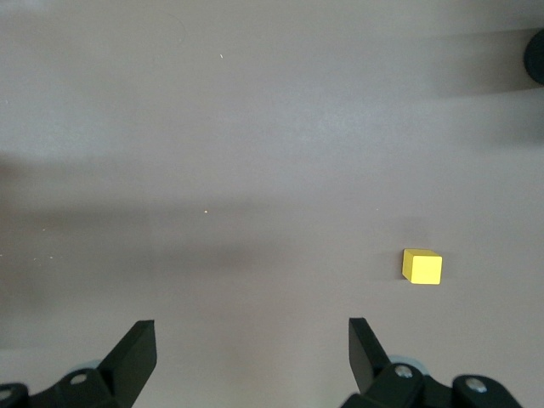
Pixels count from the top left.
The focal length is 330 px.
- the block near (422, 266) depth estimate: 55.9cm.
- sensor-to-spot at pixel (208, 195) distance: 60.5cm.
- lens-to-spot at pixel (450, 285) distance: 61.3cm.
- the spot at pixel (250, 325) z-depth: 63.8cm.
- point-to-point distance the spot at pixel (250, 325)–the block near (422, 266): 33.7cm.
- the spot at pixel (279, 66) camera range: 56.9cm.
